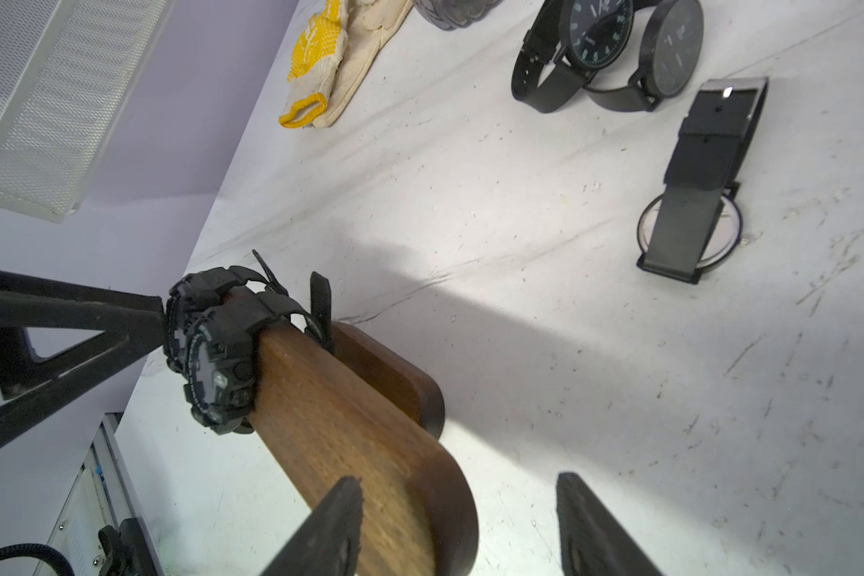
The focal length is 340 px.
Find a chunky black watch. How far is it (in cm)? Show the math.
Pixel: (577, 36)
Opposite edges: (518, 56), (697, 56)
Size in pixels = 697 - 518 = 179 px
Actual size ≈ 10.1 cm
Depth = focal length · actual size / size in pixels = 340 · 10.1 / 179 = 19.2 cm
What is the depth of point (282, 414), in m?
0.155
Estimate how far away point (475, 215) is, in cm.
23.4
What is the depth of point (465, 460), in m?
0.192
